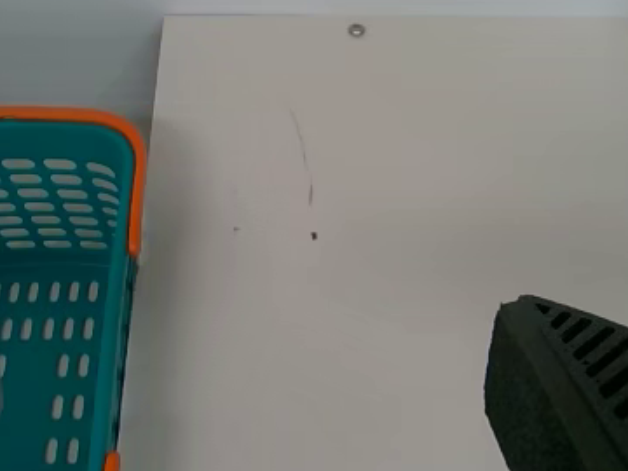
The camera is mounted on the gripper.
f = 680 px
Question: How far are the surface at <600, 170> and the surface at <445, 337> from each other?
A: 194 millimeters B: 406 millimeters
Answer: A

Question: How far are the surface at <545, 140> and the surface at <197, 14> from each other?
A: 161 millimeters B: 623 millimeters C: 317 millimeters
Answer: C

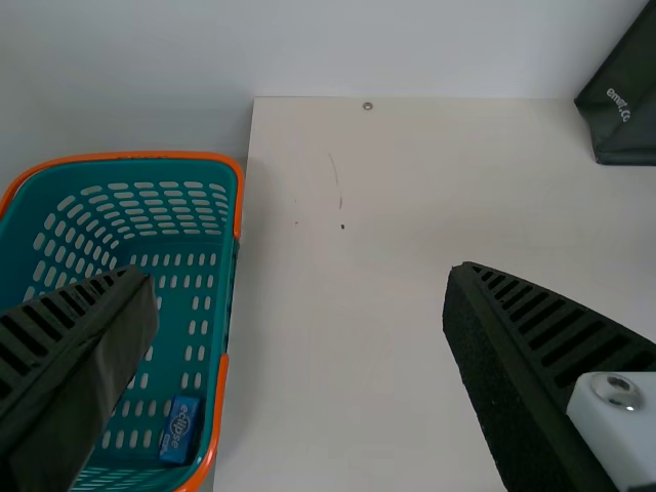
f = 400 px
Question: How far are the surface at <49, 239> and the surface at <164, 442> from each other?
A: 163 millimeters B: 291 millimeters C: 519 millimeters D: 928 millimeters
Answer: B

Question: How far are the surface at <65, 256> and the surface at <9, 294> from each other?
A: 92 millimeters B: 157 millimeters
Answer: A

